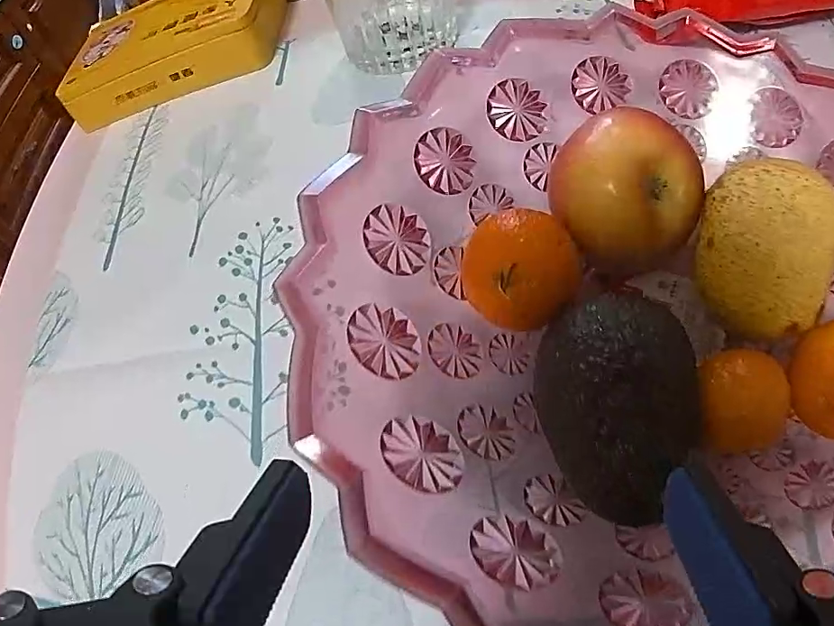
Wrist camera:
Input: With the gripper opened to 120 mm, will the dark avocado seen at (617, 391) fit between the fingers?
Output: yes
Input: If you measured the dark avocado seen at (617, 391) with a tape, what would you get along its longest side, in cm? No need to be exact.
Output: 7 cm
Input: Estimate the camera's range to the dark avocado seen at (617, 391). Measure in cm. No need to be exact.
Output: 16 cm
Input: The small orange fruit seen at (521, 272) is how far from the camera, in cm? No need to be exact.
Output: 19 cm
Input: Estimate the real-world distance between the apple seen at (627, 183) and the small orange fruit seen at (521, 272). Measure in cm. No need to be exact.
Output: 5 cm
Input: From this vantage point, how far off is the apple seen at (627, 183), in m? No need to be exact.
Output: 0.19 m
